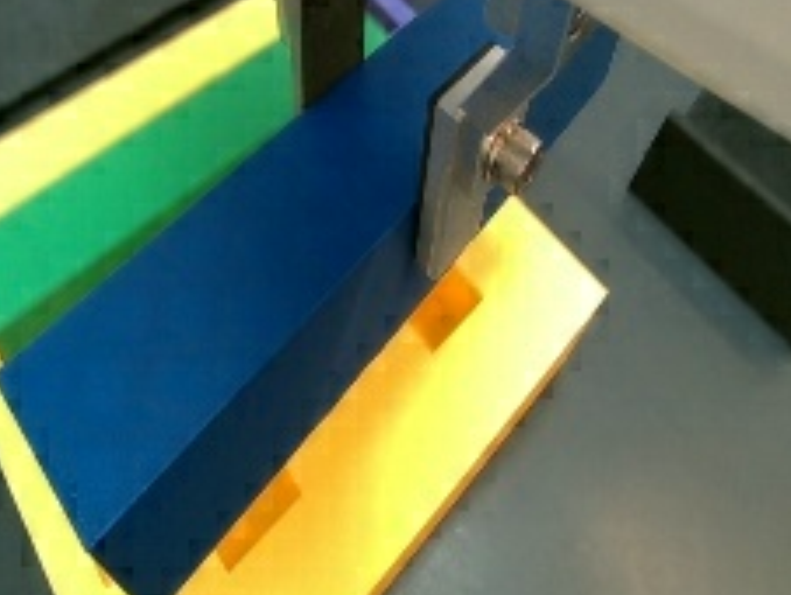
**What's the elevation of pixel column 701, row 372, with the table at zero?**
0.0 centimetres

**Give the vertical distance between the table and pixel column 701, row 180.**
3.4 centimetres

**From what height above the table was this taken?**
25.0 centimetres

